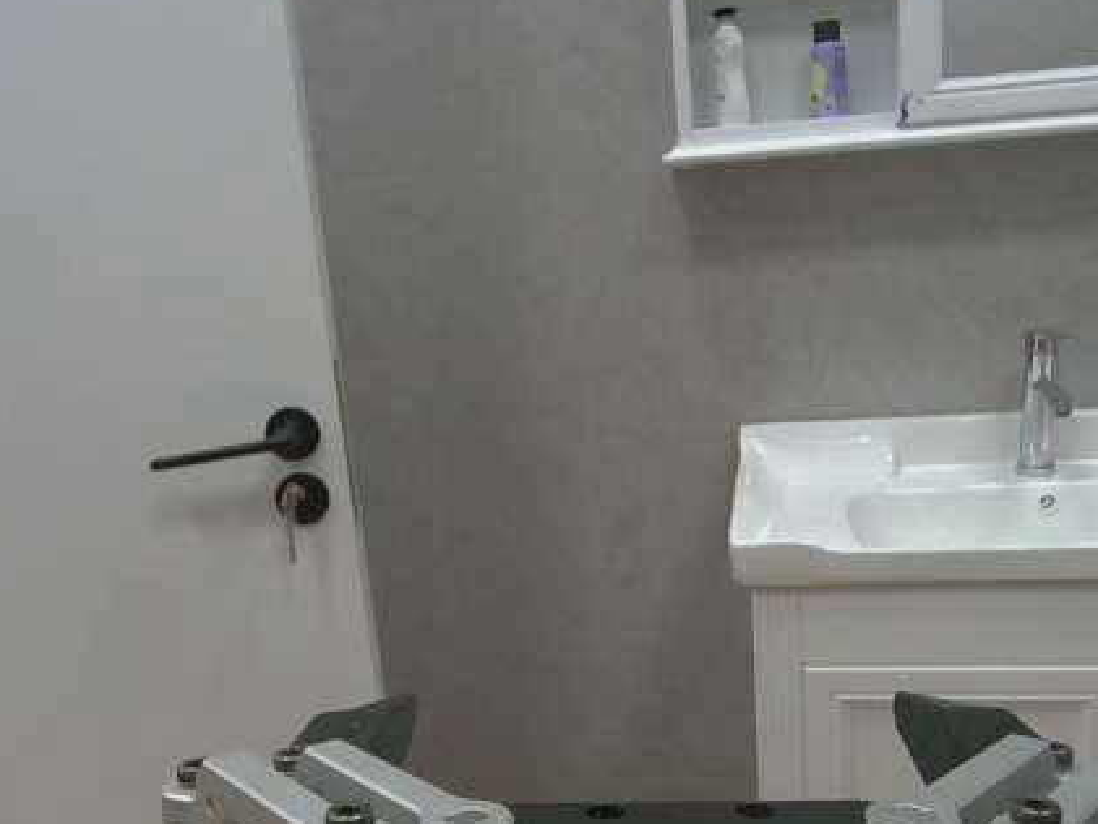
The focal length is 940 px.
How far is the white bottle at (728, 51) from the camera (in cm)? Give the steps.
True size ≈ 13.9 cm
Opposite edges: (725, 8), (733, 123)
Apparent size = √((733 - 725)² + (123 - 8)²) = 115 px
Depth = focal length × true size / apparent size = 940 × 13.9 / 115 = 113.6 cm
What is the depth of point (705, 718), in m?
1.489
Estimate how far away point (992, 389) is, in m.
1.290
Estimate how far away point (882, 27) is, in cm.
118.0
